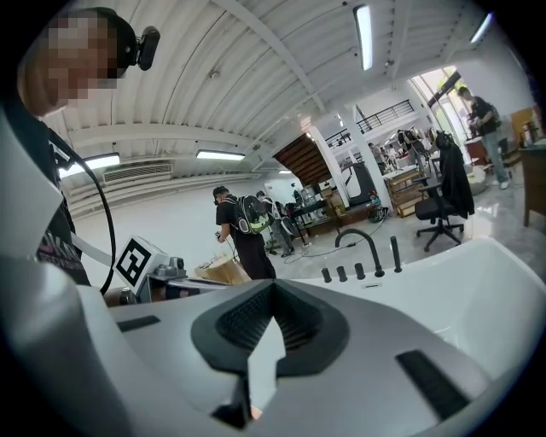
1. I need to know: is the spot at [170, 243] over 4 feet from the camera? Yes or no?
Yes.
2. Which has more distance from the camera: the spot at [287, 252] or the spot at [177, 121]? Answer in a sentence.
That would be the spot at [287, 252].
3. Need to know the nearer one: the spot at [247, 150] or the spot at [273, 144]. Answer in a sentence.
The spot at [247, 150] is closer.
4. distance camera the spot at [171, 238]
Tell me briefly.
Depth: 7.8 feet.
5. Not the pixel distance, the real one: how far is the spot at [275, 224] from the spot at [171, 238]? Answer in a sentence.
It's about 7.6 feet.
6. For the log: distance between the spot at [247, 150] and the spot at [287, 252]? Answer in a sentence.
They're about 8.1 feet apart.
7. Please verify whether the lens is less than 5.9 feet from the spot at [275, 224]. Yes or no?
No.
